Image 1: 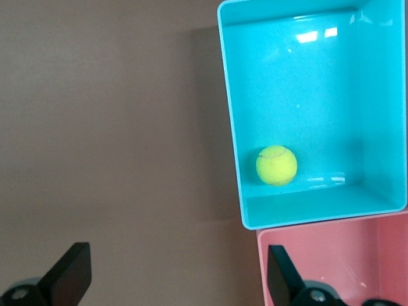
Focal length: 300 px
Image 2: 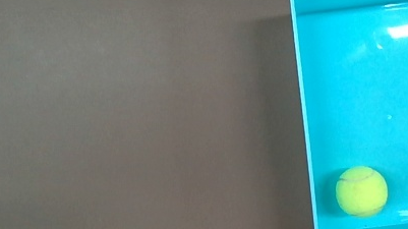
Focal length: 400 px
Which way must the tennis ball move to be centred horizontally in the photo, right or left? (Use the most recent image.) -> left
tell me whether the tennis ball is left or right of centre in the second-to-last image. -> right
